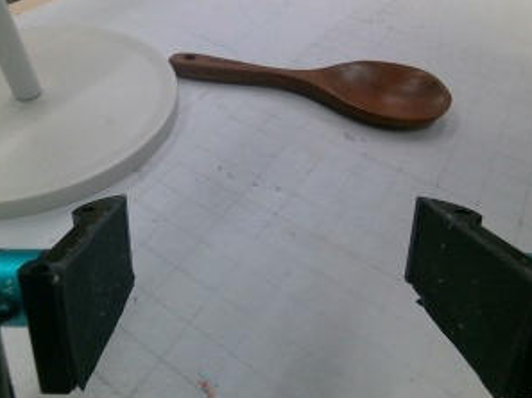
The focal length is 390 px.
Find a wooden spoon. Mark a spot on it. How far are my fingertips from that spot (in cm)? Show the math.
Where the fingertips would meet: at (264, 226), depth ≈ 11.4 cm
Wooden spoon: at (351, 85), depth ≈ 28.5 cm
Forward = object depth - fingertip depth = 28.5 - 11.4 = 17.1 cm
Right of the fingertips ≈ 7.9 cm
Down from the fingertips ≈ -9.2 cm
Straight-line distance = √(forward² + right² + down²) = √(17.1² + 7.9² + (-9.2)²) = 21.0 cm
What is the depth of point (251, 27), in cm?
37.5
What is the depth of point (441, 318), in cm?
9.1
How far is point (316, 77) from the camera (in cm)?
29.1
